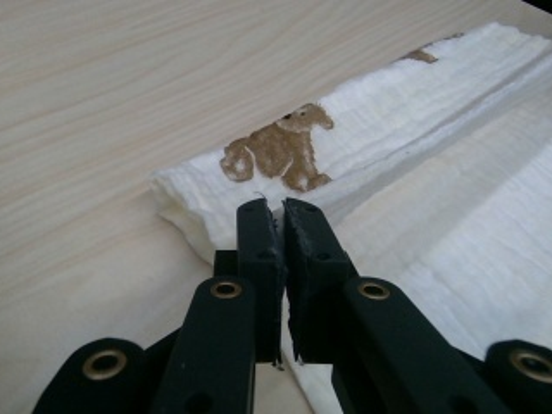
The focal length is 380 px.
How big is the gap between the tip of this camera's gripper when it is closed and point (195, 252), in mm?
73

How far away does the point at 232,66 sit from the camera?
0.258 m

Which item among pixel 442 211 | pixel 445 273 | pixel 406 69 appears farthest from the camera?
pixel 406 69

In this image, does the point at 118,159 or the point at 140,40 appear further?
the point at 140,40

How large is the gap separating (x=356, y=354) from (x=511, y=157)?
0.710ft

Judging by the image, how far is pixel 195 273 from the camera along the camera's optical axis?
16.8 centimetres

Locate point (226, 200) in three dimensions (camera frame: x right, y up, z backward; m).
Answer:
(-0.024, 0.003, -0.181)

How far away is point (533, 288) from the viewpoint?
0.186m

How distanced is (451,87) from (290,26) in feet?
0.416

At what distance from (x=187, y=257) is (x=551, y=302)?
0.169m

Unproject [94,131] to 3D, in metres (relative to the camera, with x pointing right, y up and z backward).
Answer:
(-0.106, 0.044, -0.209)

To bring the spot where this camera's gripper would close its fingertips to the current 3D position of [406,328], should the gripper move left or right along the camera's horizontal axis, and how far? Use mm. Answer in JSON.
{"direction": "right", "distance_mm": 22}

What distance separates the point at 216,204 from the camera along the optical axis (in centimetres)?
17.8

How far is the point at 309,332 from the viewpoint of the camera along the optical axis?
8.1 cm

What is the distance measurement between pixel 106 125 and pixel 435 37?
26.0 centimetres

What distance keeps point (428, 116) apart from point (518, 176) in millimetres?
61

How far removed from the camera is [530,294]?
0.184 metres

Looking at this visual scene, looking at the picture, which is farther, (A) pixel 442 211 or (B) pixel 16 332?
(A) pixel 442 211

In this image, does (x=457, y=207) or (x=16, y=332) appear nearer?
(x=16, y=332)

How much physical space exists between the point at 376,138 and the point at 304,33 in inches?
4.72

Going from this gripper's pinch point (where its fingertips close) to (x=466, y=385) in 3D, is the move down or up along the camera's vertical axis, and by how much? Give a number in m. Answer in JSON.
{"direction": "down", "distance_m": 0.016}

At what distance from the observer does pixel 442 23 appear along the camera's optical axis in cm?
32.1

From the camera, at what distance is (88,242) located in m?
0.170

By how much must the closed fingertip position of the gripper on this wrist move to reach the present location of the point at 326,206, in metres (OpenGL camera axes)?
(0.023, 0.008, -0.058)

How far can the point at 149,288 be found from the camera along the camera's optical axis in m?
0.161

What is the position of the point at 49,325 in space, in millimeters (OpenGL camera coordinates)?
(-94, -49, -147)

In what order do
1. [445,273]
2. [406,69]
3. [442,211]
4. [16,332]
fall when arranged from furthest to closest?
[406,69] → [442,211] → [445,273] → [16,332]
